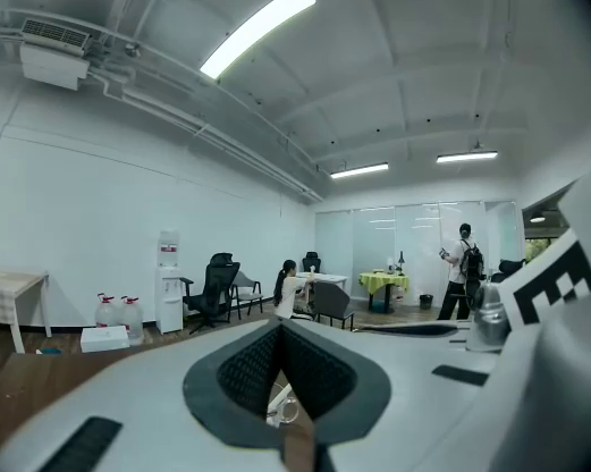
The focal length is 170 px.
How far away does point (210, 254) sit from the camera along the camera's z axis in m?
2.883

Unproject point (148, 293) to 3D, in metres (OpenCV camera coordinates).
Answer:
(-2.156, 0.868, 1.948)

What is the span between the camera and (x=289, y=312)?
2373 millimetres

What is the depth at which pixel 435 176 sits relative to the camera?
151.43 inches

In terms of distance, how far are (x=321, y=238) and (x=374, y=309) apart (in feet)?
8.611

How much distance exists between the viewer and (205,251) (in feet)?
9.220

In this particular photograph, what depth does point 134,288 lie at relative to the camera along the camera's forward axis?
5.867 feet

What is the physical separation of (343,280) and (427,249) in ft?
8.810

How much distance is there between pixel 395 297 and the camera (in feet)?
12.134

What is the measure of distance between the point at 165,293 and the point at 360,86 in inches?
179.44

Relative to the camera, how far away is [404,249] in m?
4.097

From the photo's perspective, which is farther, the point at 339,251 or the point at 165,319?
the point at 339,251

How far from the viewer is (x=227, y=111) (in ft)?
8.803

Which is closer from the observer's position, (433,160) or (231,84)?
(231,84)

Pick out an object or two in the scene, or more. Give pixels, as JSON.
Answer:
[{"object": "cup", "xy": [283, 405]}]

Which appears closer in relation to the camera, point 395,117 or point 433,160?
point 395,117

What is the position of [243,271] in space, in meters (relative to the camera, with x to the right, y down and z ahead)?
(-1.102, 0.767, 3.497)

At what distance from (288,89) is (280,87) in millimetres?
151
